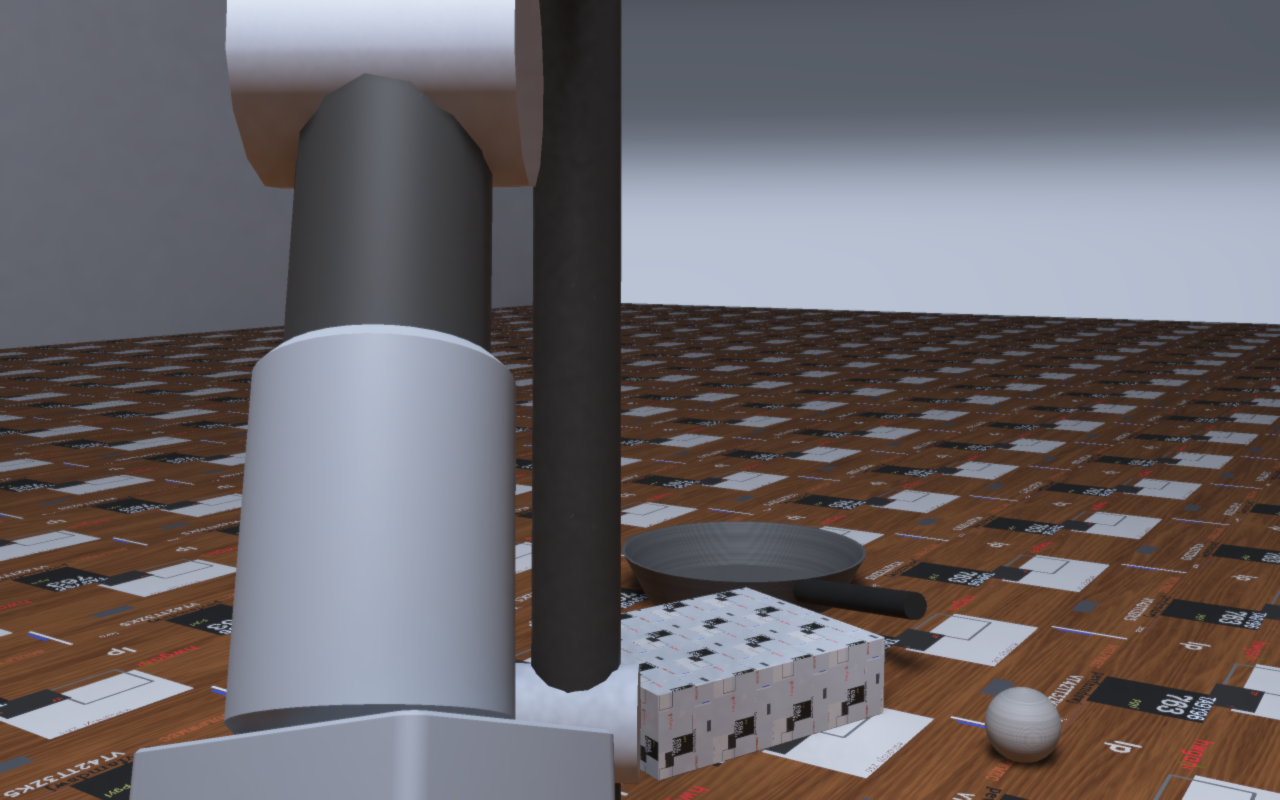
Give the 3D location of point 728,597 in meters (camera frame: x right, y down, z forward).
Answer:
(0.072, 0.162, 1.039)

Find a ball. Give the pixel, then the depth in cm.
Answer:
(1023,724), 83.5 cm

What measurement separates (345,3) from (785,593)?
957 millimetres

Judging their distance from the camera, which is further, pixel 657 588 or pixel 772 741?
pixel 657 588

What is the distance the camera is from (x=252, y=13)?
9.69 inches

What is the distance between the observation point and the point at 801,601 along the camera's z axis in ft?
3.744

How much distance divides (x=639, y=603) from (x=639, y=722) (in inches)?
25.91

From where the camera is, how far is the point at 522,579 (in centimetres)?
131.4

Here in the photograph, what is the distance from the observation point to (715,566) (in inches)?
52.95

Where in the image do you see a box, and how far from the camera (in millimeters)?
[744, 677], 863 millimeters

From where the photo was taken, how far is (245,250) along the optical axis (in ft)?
15.553

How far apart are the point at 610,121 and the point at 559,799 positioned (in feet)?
1.345

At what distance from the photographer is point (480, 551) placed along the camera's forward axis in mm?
219

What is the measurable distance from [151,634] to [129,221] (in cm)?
354.1

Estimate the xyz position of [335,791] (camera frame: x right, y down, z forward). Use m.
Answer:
(-0.045, 0.058, 0.188)

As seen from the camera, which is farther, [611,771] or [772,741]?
[772,741]

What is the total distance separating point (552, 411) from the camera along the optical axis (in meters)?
0.555

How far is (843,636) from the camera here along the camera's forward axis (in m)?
0.938

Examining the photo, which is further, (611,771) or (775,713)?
(775,713)
